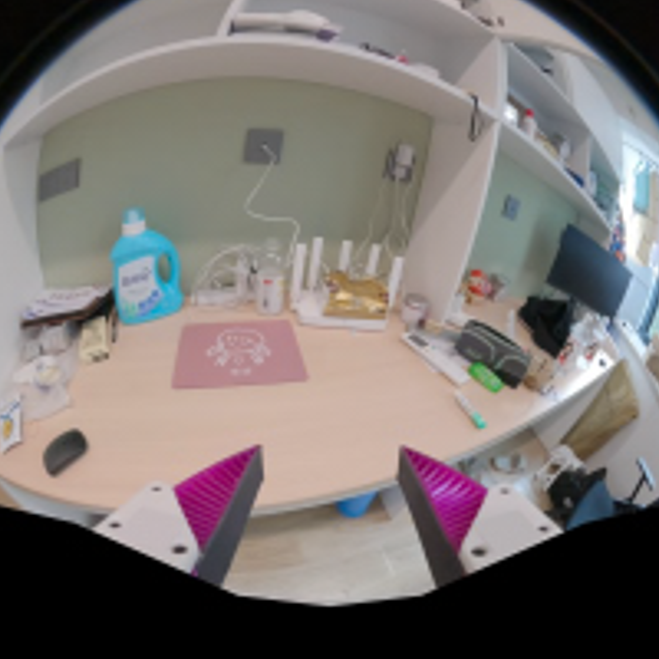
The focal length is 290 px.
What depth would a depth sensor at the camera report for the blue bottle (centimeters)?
About 55.2 cm from the camera.
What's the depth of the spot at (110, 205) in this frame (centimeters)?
Somewhere near 52.0 cm.
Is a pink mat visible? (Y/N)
Y
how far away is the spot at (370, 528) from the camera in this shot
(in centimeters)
It's roughly 94.7 cm from the lens.
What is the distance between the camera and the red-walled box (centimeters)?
I can't tell, because I don't see any red-walled box.
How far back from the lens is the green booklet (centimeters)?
No green booklet in view, so I can't say.
